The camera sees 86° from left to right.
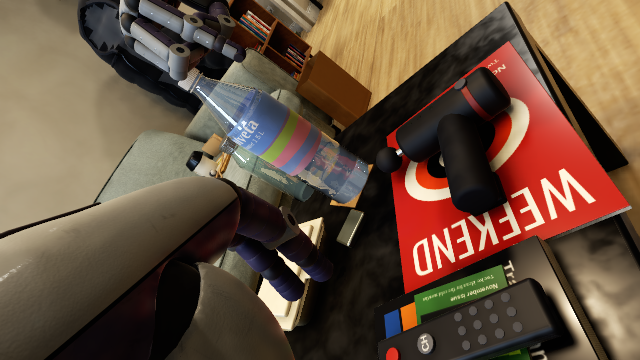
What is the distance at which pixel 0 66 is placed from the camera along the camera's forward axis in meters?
1.830

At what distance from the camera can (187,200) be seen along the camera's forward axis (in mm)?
98

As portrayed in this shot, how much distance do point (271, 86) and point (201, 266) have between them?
5.402 feet

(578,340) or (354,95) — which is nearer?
(578,340)

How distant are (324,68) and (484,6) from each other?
28.37 inches

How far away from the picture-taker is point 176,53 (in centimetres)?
30.8

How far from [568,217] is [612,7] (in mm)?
963

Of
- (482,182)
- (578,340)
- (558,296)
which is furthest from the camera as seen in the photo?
(482,182)

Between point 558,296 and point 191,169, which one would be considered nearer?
point 558,296

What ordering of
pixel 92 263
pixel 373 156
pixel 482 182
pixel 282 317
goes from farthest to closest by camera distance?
pixel 373 156
pixel 282 317
pixel 482 182
pixel 92 263

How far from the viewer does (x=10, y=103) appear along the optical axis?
5.885 feet

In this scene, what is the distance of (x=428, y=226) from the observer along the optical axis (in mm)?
431

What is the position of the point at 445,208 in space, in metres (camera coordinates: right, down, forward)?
(0.154, 0.035, 0.423)

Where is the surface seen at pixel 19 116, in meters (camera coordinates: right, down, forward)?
(-1.570, -0.332, 1.797)

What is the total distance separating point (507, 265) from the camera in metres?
0.311

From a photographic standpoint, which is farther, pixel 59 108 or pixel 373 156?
pixel 59 108

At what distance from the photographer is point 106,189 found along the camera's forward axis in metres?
1.653

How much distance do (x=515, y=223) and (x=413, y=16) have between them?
1.844m

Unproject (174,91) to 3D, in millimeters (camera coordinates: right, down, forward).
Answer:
(-887, -540, 2097)

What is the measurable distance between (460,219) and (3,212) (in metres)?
2.046

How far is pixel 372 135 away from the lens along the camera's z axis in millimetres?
670

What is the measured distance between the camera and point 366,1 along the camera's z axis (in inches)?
108.05

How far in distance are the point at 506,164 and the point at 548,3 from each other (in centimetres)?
105.9
